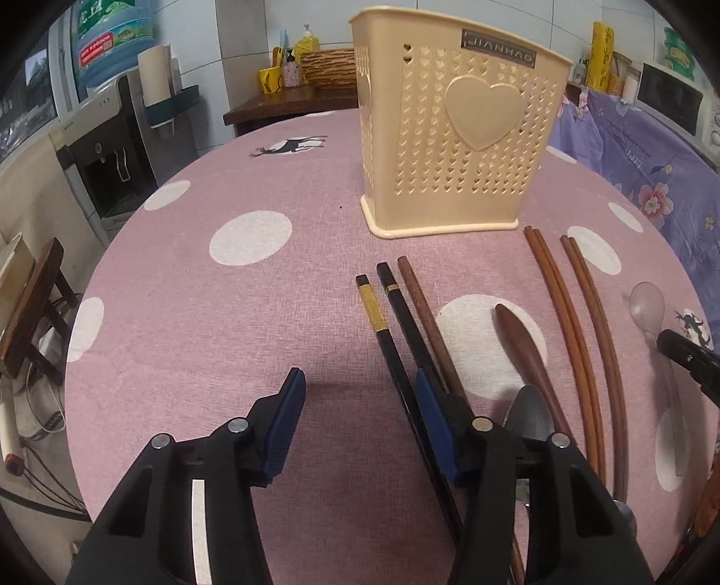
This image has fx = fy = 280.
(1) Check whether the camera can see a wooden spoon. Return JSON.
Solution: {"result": true}
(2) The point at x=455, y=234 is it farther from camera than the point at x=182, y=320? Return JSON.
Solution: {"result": true}
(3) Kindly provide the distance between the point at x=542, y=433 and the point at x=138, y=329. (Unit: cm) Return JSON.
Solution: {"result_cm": 24.7}
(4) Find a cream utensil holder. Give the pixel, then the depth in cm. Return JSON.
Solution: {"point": [455, 121], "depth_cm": 12.7}
